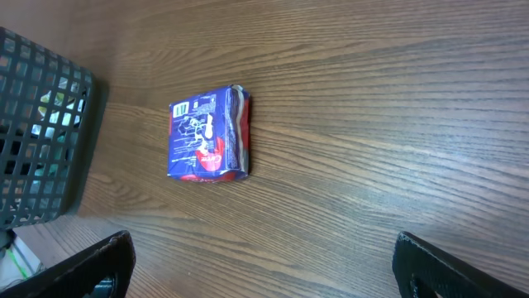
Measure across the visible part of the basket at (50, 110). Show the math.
Real span ≈ 35.1 cm
Edge pixels: (52, 51), (52, 219)
Span in pixels = 219 - 51 = 168 px
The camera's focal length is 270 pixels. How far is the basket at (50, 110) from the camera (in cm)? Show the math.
Distance = focal length × real span / span in pixels = 270 × 35.1 / 168 = 56.4 cm
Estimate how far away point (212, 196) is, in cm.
41.2
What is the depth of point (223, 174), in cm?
34.4
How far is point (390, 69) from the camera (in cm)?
30.7
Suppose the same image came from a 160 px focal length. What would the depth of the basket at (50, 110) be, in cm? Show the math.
Distance = focal length × real span / span in pixels = 160 × 35.1 / 168 = 33.4 cm
